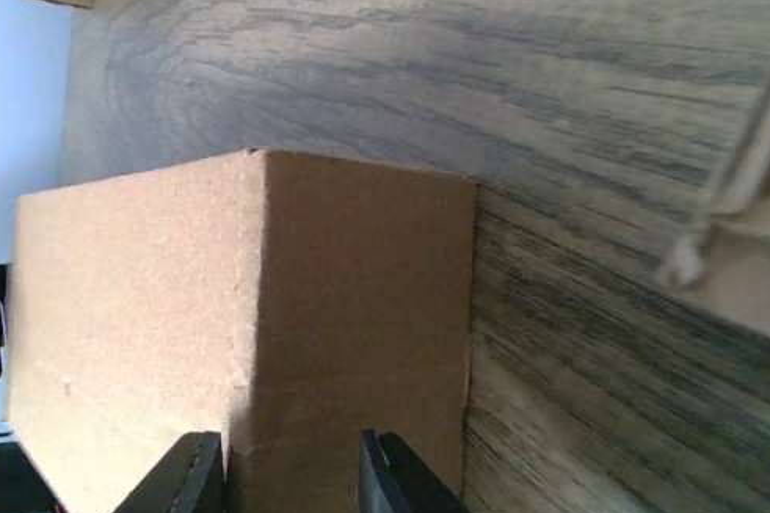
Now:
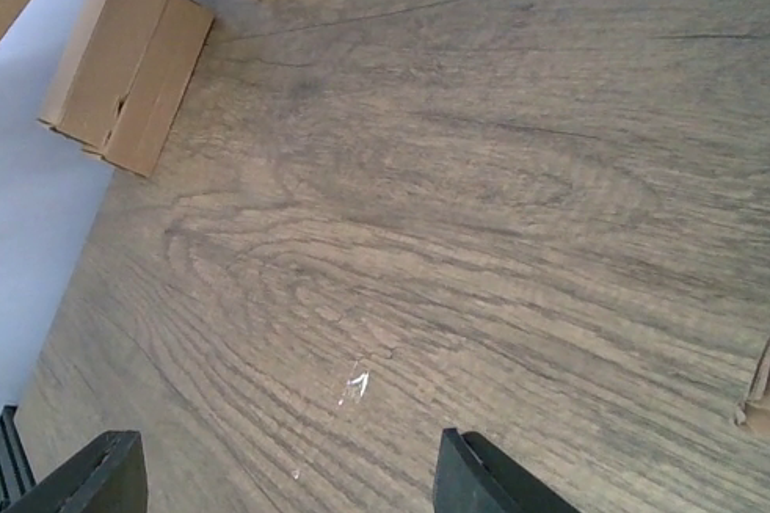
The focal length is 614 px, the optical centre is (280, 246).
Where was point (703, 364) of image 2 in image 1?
[688, 123]
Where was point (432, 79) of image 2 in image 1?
out of view
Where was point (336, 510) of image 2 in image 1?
hidden
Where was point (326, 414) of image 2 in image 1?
hidden
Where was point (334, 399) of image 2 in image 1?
hidden
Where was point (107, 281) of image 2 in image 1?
[78, 139]
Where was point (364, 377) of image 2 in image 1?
hidden
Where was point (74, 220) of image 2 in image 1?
[57, 77]
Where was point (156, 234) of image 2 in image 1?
[100, 74]
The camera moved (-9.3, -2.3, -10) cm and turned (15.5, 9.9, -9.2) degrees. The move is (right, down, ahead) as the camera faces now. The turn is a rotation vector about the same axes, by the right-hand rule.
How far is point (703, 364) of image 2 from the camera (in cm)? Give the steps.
Match in image 1: (688, 123)
Lens distortion: small
Corrected for the turn = (688, 123) rotated by (-15.5, -9.9, 9.2) degrees = (549, 346)
Shift in x = 549 - 703 = -154 px
Pixels from centre = 549 - 280 = 269 px
Depth = (focal length × move right - pixels from centre × move ahead) / shift = (614 × (-9.3) - 269 × (-10)) / (-154) = (-5710.2 - (-2690)) / (-154) = -3020.2 / (-154) = 19.6 cm
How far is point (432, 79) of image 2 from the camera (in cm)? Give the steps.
Match in image 1: out of view, so can't triangulate
Depth ≈ 33.8 cm
